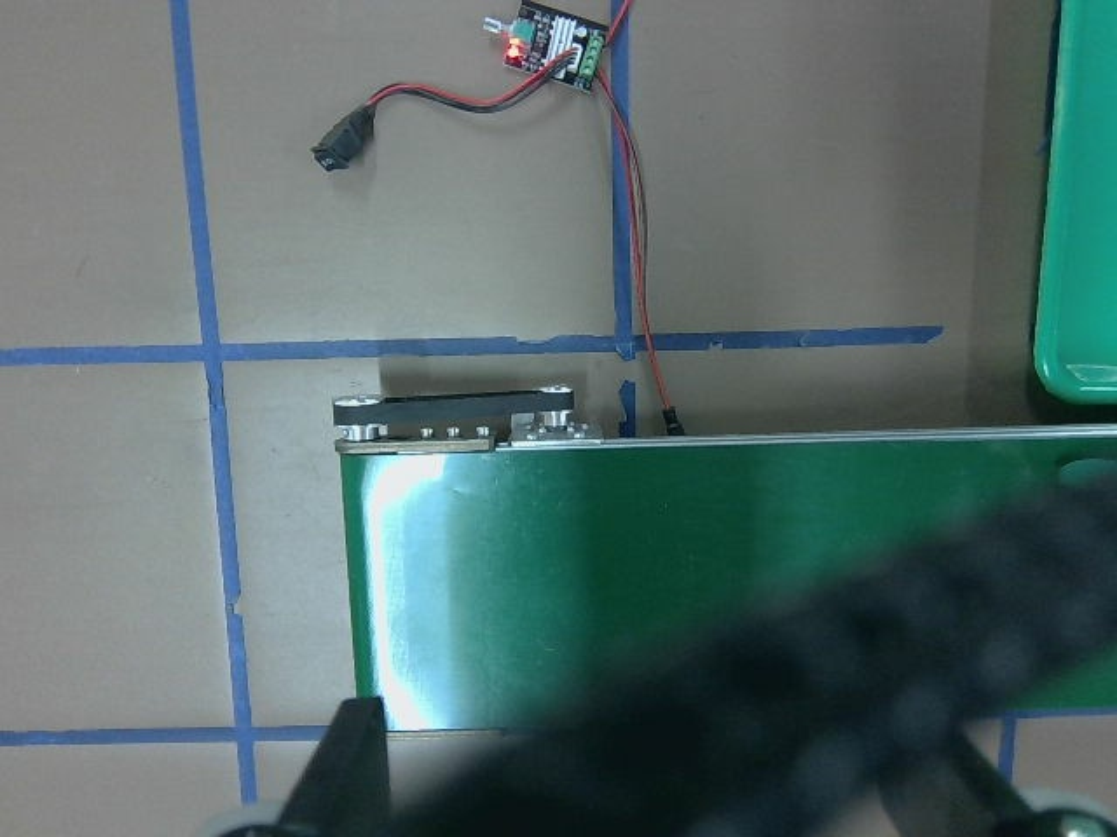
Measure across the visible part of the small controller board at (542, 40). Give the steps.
Physical size ~ 5.3 cm
Edges: (506, 29), (599, 59)
Size in the image = sqrt((599 - 506)**2 + (59 - 29)**2) = 98 px
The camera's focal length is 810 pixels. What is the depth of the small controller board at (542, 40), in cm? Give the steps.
Depth = focal length * physical size / size in the image = 810 * 5.3 / 98 = 43.8 cm
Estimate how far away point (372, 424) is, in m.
0.411
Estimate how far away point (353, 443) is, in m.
0.410
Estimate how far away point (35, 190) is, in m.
0.458
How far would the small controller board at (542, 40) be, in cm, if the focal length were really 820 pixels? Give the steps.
Depth = focal length * physical size / size in the image = 820 * 5.3 / 98 = 44.3 cm
